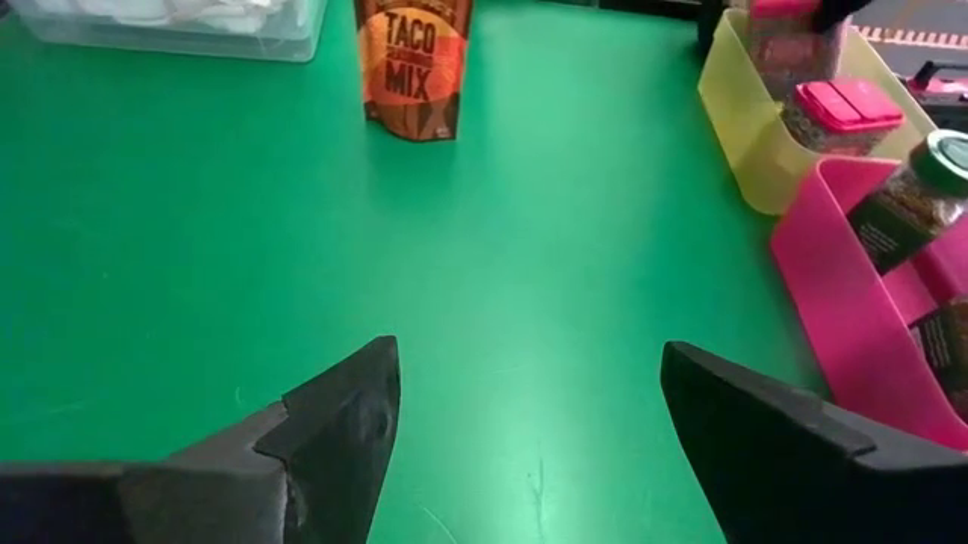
Turn this photo upside down. Is the gripper then to the right or left of the red lid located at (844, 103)?
right

Looking from the camera, where would a wedge on the red lid stop it from drifting sideways into the packet located at (412, 30), left or right?
left

If I crop the image to keep only what lies right of the gripper, will the packet located at (412, 30) still be in the crop?
no

